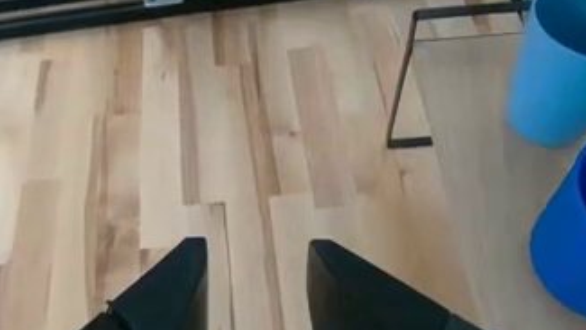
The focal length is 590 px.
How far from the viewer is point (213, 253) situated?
56.3 cm

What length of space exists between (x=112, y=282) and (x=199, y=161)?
0.158 meters

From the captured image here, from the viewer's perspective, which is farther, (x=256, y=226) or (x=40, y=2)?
(x=40, y=2)

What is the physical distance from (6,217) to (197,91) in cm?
25.9

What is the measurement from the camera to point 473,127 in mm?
461

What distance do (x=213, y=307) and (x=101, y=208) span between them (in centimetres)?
16.7

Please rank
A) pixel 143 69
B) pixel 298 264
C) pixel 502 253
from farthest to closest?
pixel 143 69
pixel 298 264
pixel 502 253

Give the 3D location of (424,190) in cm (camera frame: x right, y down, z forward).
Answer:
(12.6, 2.5, 60.1)

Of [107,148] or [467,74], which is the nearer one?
[467,74]

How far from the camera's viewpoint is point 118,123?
661 millimetres

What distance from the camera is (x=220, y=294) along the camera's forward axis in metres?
0.539

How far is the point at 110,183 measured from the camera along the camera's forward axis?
2.009 ft

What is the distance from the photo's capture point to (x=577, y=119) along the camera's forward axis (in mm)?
417

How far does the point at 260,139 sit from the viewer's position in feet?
2.102

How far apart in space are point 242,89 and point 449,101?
0.913ft

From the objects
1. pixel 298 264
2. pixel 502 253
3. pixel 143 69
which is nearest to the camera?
pixel 502 253

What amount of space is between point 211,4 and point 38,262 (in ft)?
1.307

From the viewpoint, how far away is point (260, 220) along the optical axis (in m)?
0.582

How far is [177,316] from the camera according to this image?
0.072 meters

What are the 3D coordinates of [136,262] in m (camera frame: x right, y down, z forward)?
(-0.155, 0.096, 0.561)

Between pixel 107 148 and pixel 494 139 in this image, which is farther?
pixel 107 148

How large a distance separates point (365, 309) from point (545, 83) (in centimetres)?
36.2

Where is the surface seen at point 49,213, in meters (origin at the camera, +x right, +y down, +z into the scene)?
(-0.261, 0.052, 0.597)
